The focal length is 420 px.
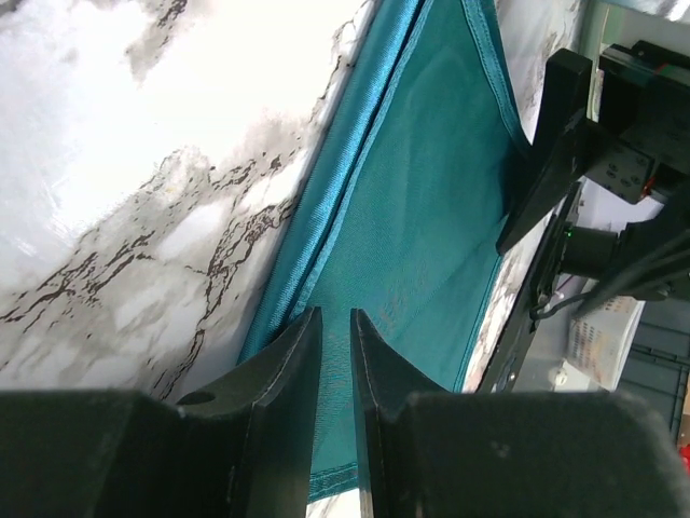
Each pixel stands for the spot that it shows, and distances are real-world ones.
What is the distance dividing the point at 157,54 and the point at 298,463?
0.105m

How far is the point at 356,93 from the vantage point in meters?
0.140

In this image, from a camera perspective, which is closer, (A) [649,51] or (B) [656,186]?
(A) [649,51]

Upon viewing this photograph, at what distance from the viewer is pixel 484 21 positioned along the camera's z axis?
7.83 inches

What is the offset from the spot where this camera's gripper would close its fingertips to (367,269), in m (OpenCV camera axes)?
(0.014, -0.017, 0.028)

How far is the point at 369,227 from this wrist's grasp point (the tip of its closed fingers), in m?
0.042

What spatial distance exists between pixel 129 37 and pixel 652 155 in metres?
0.250

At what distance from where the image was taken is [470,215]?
10.10 inches

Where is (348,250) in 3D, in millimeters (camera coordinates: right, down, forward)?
(0, -5, 162)

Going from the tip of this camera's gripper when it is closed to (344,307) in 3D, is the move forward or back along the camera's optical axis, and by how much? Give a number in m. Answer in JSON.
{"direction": "forward", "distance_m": 0.021}

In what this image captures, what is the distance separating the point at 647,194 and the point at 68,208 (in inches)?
11.51

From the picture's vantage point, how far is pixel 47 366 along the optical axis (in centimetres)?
8.6

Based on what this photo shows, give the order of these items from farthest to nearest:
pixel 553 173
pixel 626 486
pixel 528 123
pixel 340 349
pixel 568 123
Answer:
pixel 528 123, pixel 553 173, pixel 568 123, pixel 340 349, pixel 626 486

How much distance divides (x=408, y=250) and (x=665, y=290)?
0.401 m

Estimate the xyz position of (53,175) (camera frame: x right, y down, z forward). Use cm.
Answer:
(-5.6, -1.7, 8.0)

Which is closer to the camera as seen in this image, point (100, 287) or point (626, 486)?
point (626, 486)

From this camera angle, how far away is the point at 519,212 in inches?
10.26

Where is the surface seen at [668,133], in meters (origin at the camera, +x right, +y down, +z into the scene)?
(0.159, -0.065, 0.206)

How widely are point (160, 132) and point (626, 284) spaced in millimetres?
238

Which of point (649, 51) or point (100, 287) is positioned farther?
point (649, 51)

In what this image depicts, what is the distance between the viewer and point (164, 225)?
0.330 feet

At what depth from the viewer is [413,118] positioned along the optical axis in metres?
0.176

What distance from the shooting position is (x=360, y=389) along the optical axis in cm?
8.1

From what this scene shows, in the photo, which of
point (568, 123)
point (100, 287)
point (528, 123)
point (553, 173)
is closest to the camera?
point (100, 287)

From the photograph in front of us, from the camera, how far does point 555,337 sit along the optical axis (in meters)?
0.738

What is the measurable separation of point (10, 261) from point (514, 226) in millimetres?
252

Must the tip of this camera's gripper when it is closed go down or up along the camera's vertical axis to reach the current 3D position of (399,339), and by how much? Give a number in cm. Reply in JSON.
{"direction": "down", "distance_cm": 2.0}
